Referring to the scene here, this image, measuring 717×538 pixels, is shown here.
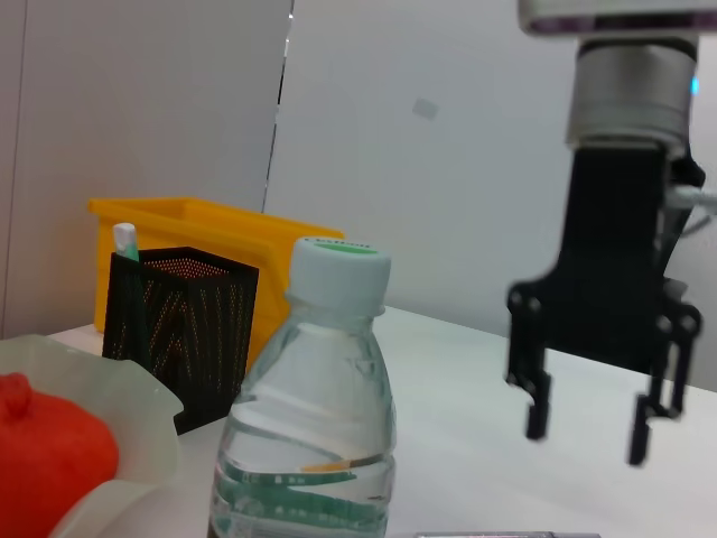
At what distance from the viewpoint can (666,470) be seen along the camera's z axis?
530 mm

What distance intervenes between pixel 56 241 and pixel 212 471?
0.316 m

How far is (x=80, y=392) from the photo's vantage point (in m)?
0.405

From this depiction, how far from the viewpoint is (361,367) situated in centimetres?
21.2

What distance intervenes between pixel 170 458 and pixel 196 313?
0.134 meters

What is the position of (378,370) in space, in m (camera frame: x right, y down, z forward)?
(0.009, 0.032, 0.218)

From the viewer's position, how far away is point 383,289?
21.6 cm

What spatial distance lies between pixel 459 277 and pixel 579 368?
0.199m

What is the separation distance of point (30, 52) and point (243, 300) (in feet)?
0.935

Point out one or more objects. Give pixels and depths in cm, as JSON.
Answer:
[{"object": "black pen holder", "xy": [180, 325], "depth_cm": 43.1}, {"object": "green-topped stick", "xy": [127, 238], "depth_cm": 45.1}]

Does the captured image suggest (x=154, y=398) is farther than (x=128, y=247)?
No

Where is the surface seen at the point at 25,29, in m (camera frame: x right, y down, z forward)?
(-0.260, -0.194, 0.551)

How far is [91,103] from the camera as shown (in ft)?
2.057

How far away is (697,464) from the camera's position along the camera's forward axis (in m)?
0.551

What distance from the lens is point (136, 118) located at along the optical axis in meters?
0.683

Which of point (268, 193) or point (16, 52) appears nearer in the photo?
point (16, 52)

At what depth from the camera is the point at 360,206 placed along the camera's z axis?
2.996 feet

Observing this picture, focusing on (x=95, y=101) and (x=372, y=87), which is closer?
(x=95, y=101)
